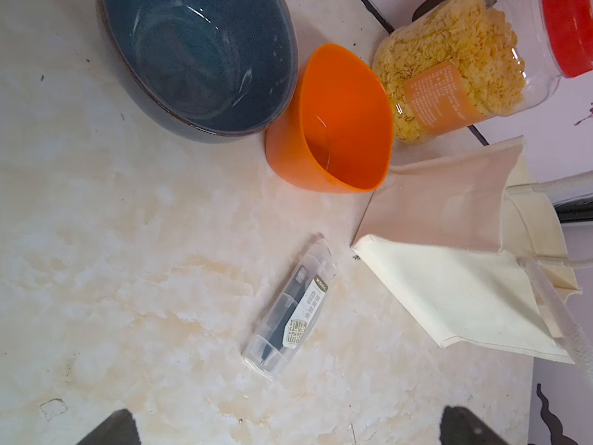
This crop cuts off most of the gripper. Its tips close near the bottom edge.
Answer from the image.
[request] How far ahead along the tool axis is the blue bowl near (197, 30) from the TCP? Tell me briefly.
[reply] Estimated 25.0 cm.
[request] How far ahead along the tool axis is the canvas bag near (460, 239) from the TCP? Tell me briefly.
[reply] Estimated 19.4 cm.
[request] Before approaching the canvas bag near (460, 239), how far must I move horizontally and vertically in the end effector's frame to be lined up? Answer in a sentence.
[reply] You'd move 15.2 cm to the right and 3.2 cm down.
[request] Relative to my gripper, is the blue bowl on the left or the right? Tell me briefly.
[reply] Left!
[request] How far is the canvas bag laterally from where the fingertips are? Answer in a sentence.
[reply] It's 15.2 cm to the right.
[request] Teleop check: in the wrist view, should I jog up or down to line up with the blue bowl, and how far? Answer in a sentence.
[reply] That's 11.8 cm up, gripper frame.
